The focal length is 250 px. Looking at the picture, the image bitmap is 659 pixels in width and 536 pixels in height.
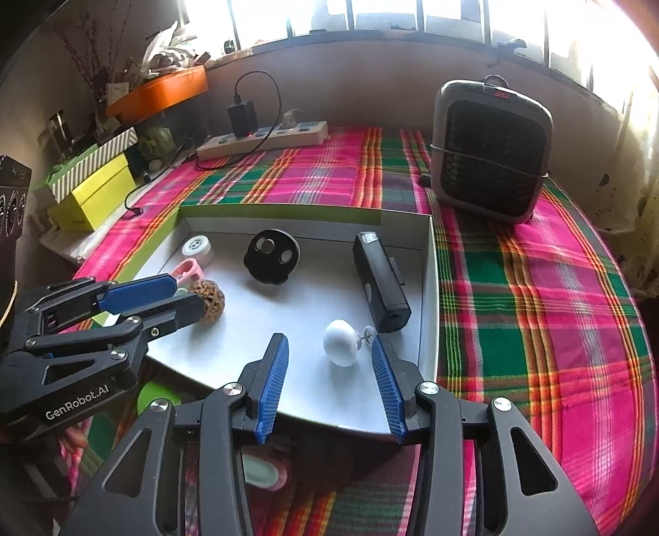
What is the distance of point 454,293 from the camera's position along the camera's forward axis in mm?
169

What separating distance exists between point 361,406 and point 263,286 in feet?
0.368

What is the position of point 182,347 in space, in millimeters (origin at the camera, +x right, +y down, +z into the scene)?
(-105, 51, 158)

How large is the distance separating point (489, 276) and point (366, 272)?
0.348ft

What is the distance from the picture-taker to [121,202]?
14.95 inches

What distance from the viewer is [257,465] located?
0.296 feet

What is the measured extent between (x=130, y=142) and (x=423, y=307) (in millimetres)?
589

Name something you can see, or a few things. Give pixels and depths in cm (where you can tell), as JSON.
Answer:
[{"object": "brown walnut", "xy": [209, 301]}, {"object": "screw", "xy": [343, 343], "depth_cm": 12.9}, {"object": "grey heater", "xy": [490, 149], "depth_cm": 16.7}, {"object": "black bar", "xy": [381, 287], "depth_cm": 14.3}]

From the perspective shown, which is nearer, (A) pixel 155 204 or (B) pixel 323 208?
(B) pixel 323 208

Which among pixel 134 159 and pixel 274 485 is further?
pixel 134 159

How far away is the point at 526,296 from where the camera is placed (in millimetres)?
154

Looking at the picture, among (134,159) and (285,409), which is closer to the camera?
(285,409)

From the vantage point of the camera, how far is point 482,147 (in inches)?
6.72

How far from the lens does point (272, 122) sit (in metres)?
0.507

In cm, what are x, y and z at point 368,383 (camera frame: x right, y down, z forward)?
(2.3, 6.0, 13.3)

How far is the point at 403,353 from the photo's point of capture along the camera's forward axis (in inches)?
5.59

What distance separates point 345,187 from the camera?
27.6 cm

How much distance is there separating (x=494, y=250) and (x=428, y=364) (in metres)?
0.142
